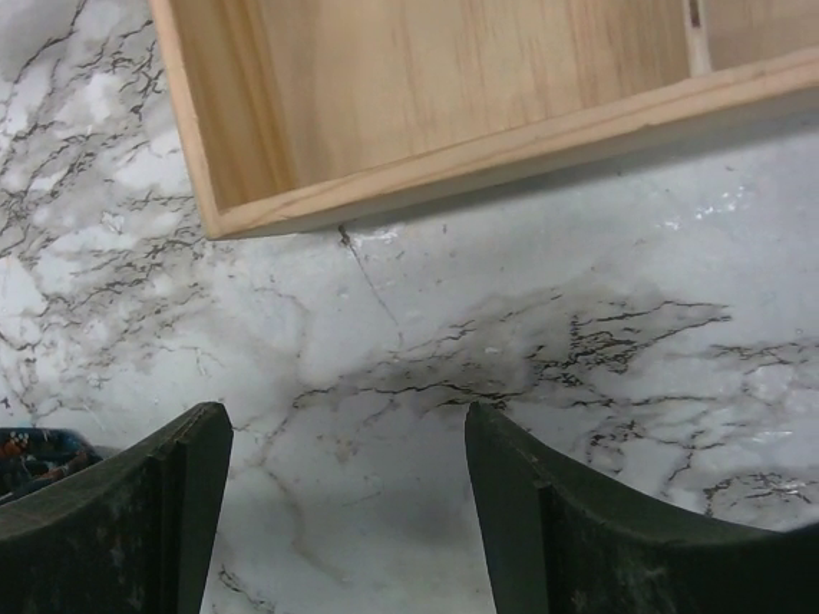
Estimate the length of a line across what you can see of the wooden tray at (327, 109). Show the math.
Physical span ≈ 13.0 cm
Edges: (177, 116), (753, 116)
Span in the image = 753 - 177 = 576 px
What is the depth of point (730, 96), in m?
0.098
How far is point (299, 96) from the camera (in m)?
0.173
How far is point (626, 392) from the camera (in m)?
0.160
